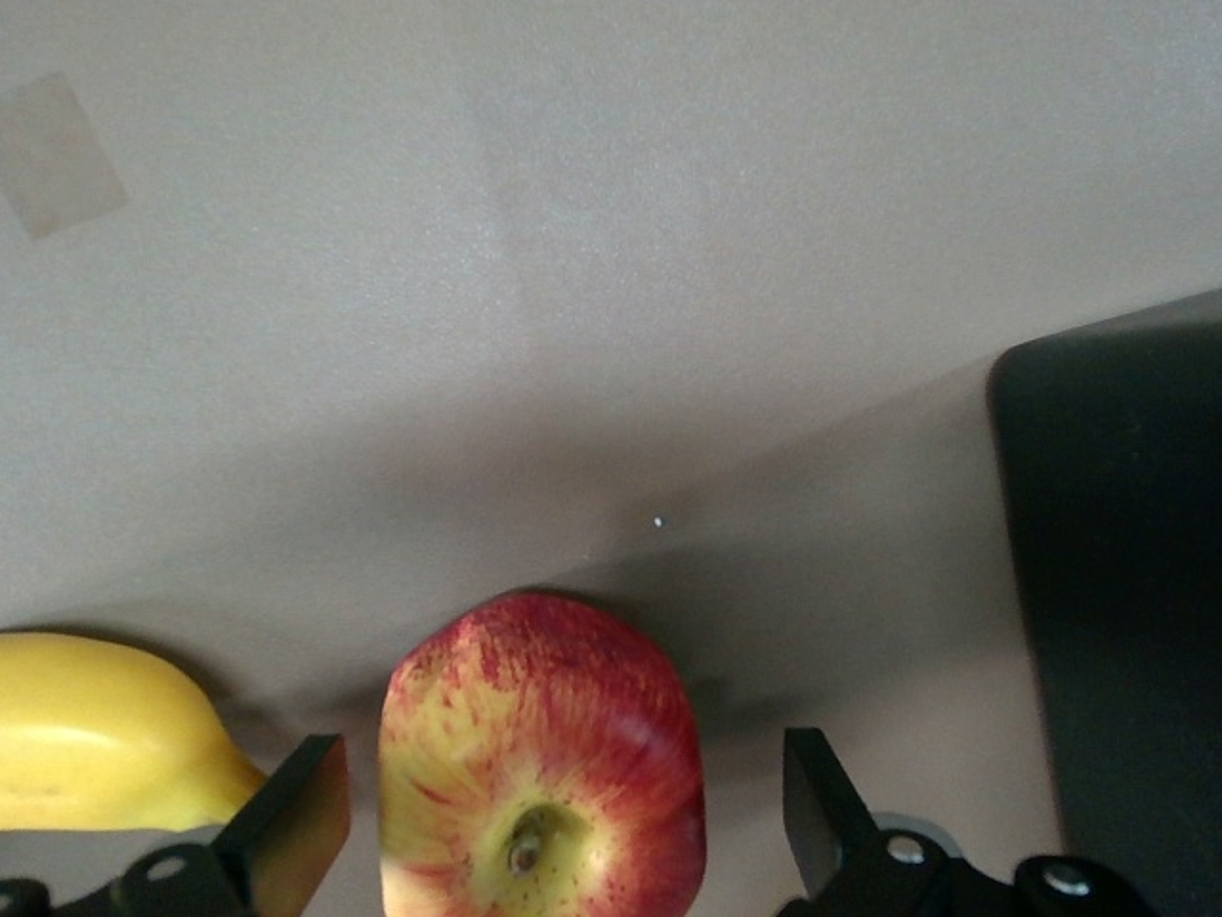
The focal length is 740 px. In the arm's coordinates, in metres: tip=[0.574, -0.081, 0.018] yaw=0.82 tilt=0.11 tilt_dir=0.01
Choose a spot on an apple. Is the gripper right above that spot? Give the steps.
Apple: pixel (539, 765)
Where the gripper would land: (570, 746)
Error right in the picture ≈ -0.006 m
Error up in the picture ≈ 0.015 m, ignoring height (the point only appears below the landing spot because of the viewpoint)
Picture right, in the arm's axes = (cos(yaw), sin(yaw)) = (cos(0.82), sin(0.82)) = (0.682, 0.731)
Picture up, in the arm's axes = (-sin(yaw), cos(yaw)) = (-0.731, 0.682)
Move = error right · picture right + error up · picture up = -0.006 · (0.682, 0.731) + 0.015 · (-0.731, 0.682) = (-0.015, 0.006) m
Goal = tip + move = (0.574, -0.081) + (-0.015, 0.006) = (0.559, -0.075) m
Distance to move = √((-0.015)² + 0.006²) = 0.016 m
Lined up (within 0.02 m)? 0.016 < 0.02, so yes
